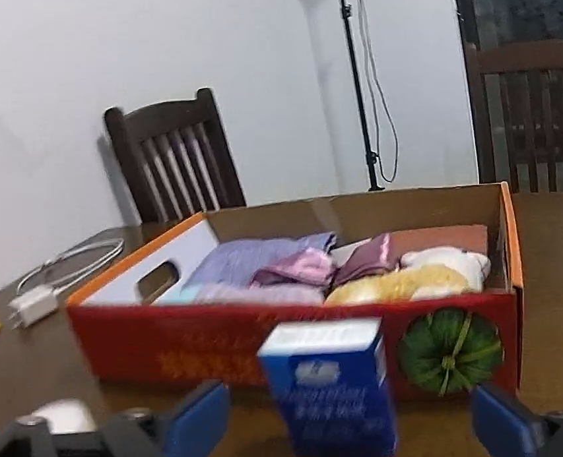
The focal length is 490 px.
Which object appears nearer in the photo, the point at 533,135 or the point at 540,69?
the point at 540,69

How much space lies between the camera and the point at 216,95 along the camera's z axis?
4.488 feet

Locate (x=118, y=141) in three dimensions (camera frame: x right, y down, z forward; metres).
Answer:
(-0.333, -0.179, 0.949)

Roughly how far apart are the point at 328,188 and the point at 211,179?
88.4 cm

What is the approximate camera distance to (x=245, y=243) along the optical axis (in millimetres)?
512

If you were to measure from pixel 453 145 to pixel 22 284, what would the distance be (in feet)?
5.392

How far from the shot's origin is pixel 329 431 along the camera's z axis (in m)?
0.226

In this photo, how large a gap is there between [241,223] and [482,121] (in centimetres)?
88.2

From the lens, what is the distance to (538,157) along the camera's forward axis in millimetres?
1203

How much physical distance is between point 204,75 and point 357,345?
1.234 meters

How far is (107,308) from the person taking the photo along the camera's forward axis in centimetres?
33.2

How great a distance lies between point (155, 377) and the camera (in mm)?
341

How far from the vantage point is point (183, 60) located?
4.042 ft

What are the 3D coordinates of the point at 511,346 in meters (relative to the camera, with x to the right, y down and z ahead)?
(0.119, 0.061, 0.230)

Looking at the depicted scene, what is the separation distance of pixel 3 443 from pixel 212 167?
119.8 centimetres

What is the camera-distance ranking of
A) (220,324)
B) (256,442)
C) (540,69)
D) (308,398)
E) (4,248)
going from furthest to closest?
1. (540,69)
2. (4,248)
3. (220,324)
4. (256,442)
5. (308,398)

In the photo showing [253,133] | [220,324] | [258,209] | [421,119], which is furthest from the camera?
[421,119]

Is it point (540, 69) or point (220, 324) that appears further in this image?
point (540, 69)

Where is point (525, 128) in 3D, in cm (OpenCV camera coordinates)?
(65.3, -28.6, 120.4)

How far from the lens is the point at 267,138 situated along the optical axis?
1.618 metres

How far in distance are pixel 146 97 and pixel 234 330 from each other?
3.113 feet

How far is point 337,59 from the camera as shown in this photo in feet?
6.352

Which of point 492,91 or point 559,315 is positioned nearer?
point 559,315
